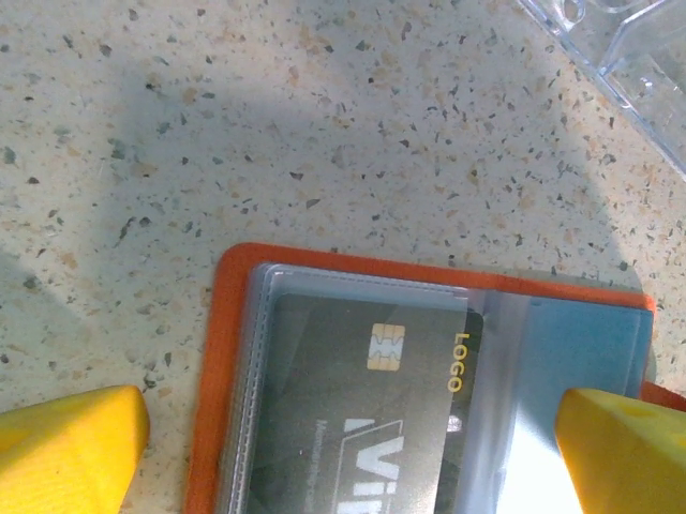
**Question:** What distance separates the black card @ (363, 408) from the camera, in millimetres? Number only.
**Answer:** 100

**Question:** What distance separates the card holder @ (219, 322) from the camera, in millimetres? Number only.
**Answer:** 98

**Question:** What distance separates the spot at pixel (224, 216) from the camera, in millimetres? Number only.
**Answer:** 98

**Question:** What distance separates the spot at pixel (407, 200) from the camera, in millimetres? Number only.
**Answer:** 113

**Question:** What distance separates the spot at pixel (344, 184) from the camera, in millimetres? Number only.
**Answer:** 107

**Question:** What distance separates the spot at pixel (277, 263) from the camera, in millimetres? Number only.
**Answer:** 99

